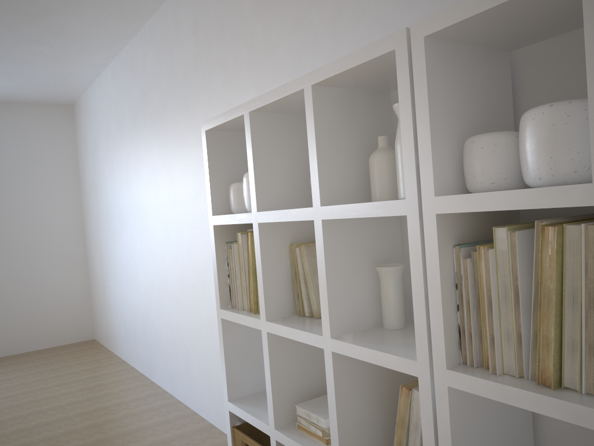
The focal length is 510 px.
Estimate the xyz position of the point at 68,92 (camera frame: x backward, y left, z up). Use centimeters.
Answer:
(-548, 243, 147)

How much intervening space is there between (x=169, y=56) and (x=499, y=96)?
2.64 m

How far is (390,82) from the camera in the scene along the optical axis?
5.25 feet

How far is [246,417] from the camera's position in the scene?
2124 millimetres

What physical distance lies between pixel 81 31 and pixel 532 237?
372 cm

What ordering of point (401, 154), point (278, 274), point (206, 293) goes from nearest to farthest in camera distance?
point (401, 154), point (278, 274), point (206, 293)

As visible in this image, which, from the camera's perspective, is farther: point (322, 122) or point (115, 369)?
point (115, 369)

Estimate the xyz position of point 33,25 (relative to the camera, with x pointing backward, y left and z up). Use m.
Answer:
(-3.62, 1.85, 1.45)

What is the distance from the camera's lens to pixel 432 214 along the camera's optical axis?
3.97 feet

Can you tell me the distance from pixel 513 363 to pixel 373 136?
86 cm

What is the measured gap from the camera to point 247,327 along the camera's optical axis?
2.32 m

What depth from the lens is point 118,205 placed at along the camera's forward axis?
15.8 feet

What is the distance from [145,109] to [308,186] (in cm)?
236

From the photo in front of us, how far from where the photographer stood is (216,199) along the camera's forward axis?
2.25 m

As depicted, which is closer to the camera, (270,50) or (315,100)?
(315,100)

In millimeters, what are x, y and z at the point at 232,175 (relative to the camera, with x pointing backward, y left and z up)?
(-2291, 288, 247)

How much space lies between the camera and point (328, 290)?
5.21 ft

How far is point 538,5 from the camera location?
1044mm

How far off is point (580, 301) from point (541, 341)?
0.39 ft

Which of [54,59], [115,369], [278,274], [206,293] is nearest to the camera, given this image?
[278,274]

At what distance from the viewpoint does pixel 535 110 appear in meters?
1.03

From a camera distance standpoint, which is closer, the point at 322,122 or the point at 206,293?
the point at 322,122

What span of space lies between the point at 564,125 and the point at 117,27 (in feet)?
11.8
